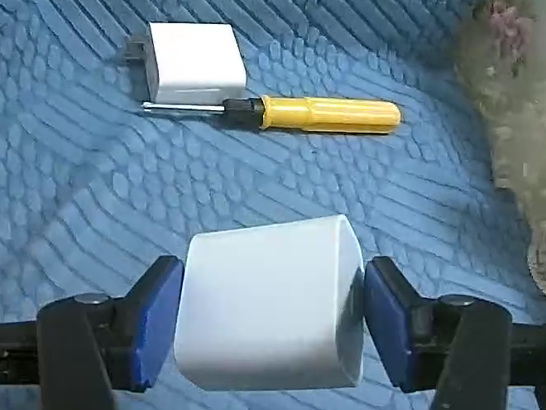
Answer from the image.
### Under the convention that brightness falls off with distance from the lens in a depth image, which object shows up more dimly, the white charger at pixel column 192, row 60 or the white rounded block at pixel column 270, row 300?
The white charger

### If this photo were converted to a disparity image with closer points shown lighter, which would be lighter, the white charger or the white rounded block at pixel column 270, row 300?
The white rounded block

